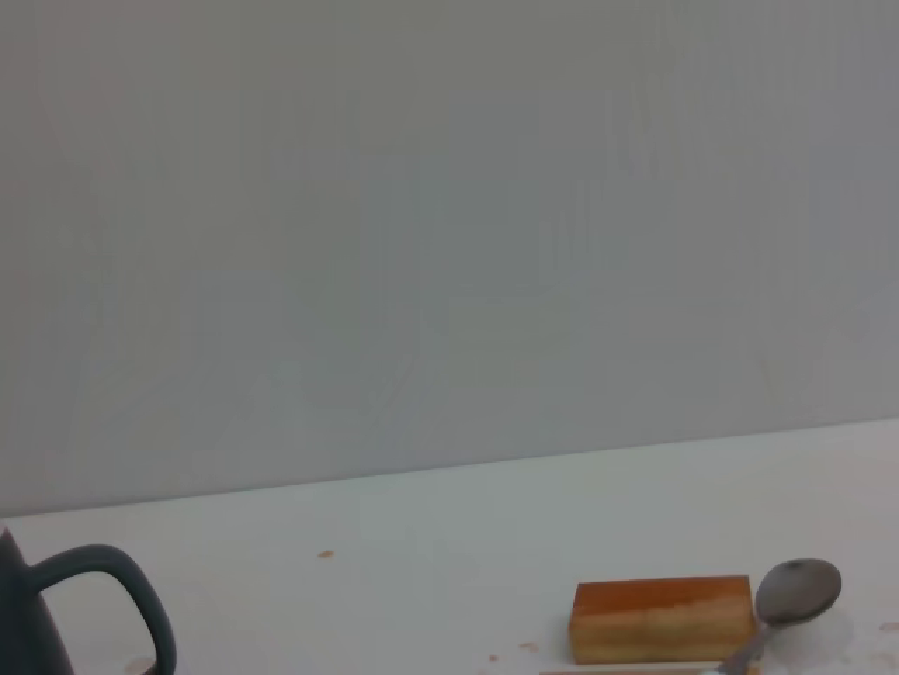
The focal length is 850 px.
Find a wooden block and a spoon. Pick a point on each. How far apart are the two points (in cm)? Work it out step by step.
Wooden block: at (644, 619), depth ≈ 28.6 cm
Spoon: at (801, 589), depth ≈ 27.2 cm
Offset in the image plane ≈ 4.9 cm
Depth offset = 28.6 - 27.2 = 1.4 cm
Straight-line distance = sqrt(offset in the image plane^2 + depth offset^2) = sqrt(4.9^2 + 1.4^2) = 5.1 cm
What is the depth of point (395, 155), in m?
0.48
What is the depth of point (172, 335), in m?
0.55
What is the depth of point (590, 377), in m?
0.49
